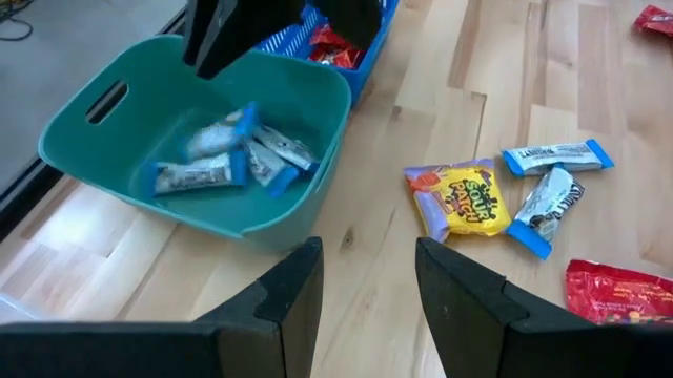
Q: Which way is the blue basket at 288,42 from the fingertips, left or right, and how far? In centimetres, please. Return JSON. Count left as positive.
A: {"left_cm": 6.6}
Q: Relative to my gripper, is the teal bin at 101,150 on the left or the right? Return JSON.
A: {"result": "left"}
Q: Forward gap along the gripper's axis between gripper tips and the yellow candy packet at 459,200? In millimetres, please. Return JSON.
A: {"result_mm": 158}
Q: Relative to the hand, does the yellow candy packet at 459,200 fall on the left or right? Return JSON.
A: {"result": "right"}
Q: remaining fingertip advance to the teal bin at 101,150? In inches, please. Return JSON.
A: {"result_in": 7.0}
